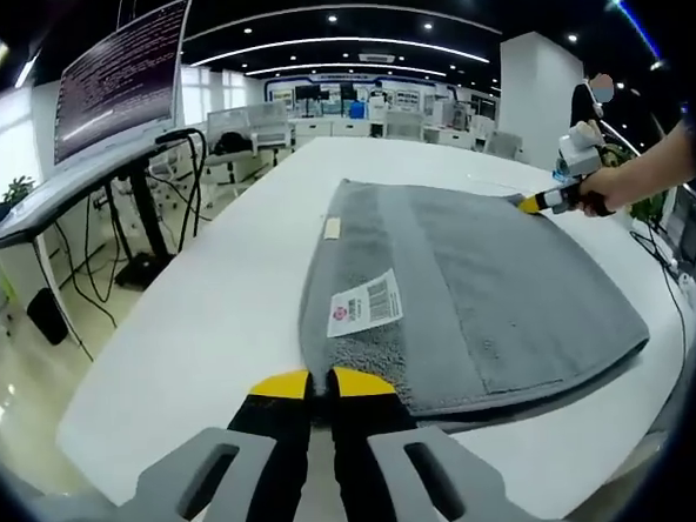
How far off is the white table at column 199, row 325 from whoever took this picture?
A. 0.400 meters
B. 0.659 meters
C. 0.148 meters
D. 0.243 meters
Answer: C.
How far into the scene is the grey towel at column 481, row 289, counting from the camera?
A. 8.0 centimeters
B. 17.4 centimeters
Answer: B.
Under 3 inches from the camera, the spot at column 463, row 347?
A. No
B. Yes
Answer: A.
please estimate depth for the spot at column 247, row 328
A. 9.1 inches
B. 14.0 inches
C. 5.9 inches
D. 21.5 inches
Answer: C.
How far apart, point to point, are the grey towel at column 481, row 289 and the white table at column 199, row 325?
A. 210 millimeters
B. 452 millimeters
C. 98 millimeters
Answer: A.
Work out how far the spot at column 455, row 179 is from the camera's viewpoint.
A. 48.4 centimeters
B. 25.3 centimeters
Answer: A.
